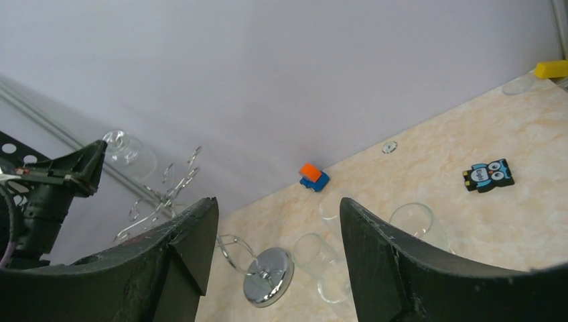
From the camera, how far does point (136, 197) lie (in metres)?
1.023

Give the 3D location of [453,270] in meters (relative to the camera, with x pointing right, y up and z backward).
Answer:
(0.036, -0.023, -0.061)

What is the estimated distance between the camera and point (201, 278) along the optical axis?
11.8 cm

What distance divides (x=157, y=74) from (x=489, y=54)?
78.6 cm

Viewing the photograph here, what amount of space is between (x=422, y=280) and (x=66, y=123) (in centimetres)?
112.1

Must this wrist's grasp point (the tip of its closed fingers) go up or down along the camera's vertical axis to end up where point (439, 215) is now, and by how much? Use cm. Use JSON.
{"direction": "down", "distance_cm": 7.6}

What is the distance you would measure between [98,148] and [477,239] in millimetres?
668

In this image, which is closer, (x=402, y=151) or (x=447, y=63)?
(x=447, y=63)

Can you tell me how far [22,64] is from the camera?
79.3cm

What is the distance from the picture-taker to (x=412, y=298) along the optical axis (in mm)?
67

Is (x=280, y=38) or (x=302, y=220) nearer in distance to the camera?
(x=280, y=38)

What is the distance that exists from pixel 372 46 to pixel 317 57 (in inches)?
4.91

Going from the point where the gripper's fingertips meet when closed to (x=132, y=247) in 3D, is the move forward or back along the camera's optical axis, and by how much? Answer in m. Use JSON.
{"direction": "back", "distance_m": 0.065}

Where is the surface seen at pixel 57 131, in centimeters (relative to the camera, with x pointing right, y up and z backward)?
(-70.7, 9.7, -89.1)

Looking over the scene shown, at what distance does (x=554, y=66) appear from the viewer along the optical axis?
0.571 metres

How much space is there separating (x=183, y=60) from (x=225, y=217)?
581 mm

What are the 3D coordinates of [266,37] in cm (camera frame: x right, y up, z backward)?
(-4.1, 28.6, -65.8)

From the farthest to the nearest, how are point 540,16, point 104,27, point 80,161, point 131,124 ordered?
point 131,124, point 104,27, point 540,16, point 80,161

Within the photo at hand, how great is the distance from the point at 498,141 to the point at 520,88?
15.5cm

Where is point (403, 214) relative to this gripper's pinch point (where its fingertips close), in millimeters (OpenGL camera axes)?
(189, -59, -300)

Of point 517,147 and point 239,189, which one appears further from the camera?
point 239,189

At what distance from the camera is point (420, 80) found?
2.191 feet

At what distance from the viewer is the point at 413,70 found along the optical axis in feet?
2.157

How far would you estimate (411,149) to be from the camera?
0.695 m

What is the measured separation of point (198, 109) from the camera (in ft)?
2.652

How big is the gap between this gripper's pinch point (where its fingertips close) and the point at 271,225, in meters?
0.725

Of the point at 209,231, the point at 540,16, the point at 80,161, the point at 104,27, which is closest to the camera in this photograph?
the point at 209,231
